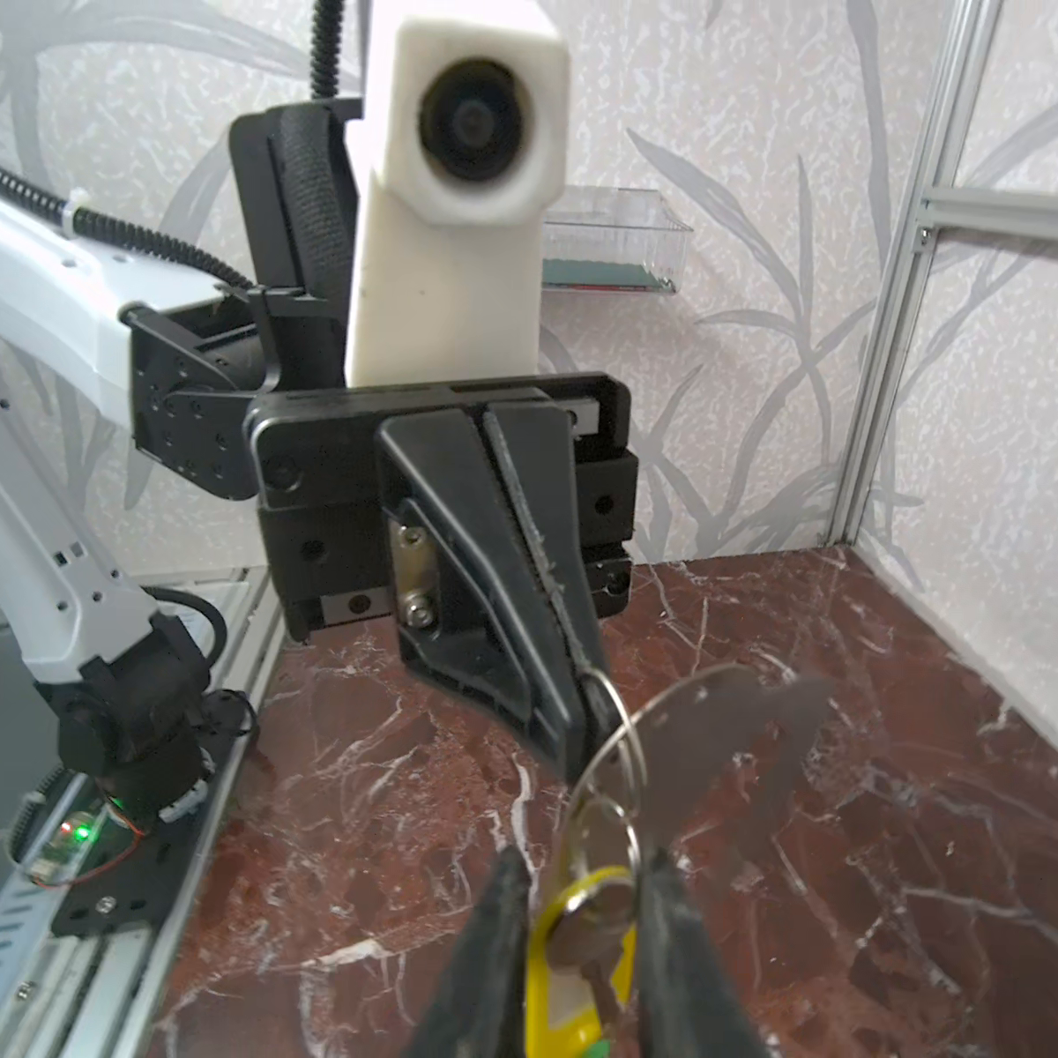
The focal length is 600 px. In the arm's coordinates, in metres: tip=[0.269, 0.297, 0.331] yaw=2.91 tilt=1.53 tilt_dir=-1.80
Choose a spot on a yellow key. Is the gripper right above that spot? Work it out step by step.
Yellow key: pixel (555, 999)
Going straight down, the gripper lands at: (567, 874)
Error right in the picture ≈ -0.002 m
Error up in the picture ≈ -0.019 m
Picture right, in the arm's axes = (cos(yaw), sin(yaw)) = (cos(2.91), sin(2.91)) = (-0.973, 0.230)
Picture up, in the arm's axes = (-sin(yaw), cos(yaw)) = (-0.230, -0.973)
Move = error right × picture right + error up × picture up = -0.002 × (-0.973, 0.230) + (-0.019) × (-0.230, -0.973) = (0.006, 0.018) m
Target = tip + move = (0.269, 0.297) + (0.006, 0.018) = (0.275, 0.315) m
Distance to move = √(0.006² + 0.018²) = 0.019 m
Lined up (within 0.02 m)? 0.019 < 0.02, so yes
